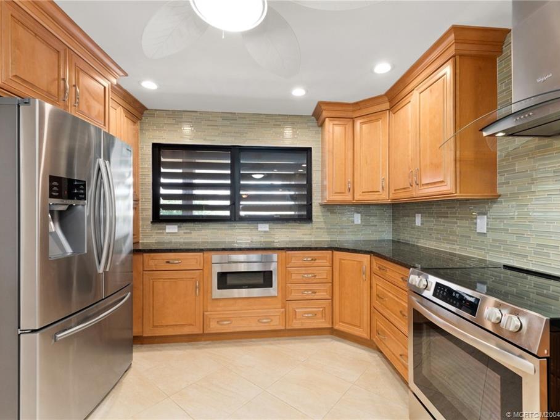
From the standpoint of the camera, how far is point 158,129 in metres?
3.35

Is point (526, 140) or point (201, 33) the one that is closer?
point (201, 33)

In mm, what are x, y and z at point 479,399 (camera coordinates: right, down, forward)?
(827, 787, 1174)

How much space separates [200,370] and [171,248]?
1.12 m

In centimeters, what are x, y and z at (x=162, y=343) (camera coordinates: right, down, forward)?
(-114, 130, 288)

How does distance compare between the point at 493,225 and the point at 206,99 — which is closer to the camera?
the point at 493,225

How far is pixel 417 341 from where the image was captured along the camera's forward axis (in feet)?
5.41

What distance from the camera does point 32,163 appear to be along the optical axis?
146 cm

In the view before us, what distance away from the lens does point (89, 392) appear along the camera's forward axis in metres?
1.83

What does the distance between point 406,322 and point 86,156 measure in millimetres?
2329

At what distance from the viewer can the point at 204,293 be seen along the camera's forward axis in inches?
113

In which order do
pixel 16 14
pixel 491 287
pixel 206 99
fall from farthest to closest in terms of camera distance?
1. pixel 206 99
2. pixel 16 14
3. pixel 491 287

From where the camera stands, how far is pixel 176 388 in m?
2.14

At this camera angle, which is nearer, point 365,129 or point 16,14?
point 16,14

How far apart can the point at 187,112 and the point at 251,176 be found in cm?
103

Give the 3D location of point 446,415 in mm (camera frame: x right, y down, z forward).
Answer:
(797, 987, 1363)

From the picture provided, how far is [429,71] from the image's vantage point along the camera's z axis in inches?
83.6

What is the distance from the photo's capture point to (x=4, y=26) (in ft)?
4.74

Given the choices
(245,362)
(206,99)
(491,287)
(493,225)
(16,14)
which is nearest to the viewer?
(491,287)

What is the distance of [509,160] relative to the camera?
5.93ft

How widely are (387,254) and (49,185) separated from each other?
229 centimetres

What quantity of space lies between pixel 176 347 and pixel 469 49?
11.1 feet

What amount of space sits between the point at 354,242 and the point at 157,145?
2498 millimetres
